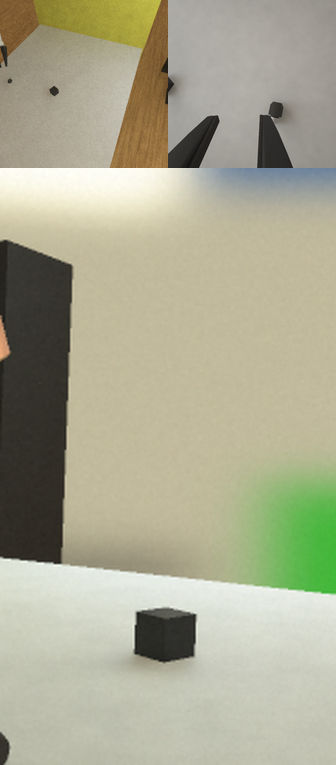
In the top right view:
how much do we shift the wrist sideways to center the fingers on the plug at pixel (275, 111)
Use millimetres. -> Looks like 41 millimetres to the right.
The plug at pixel (275, 111): still ahead of the fingertips after they advance 61 millimetres in the direction they face? Yes or no? -> yes
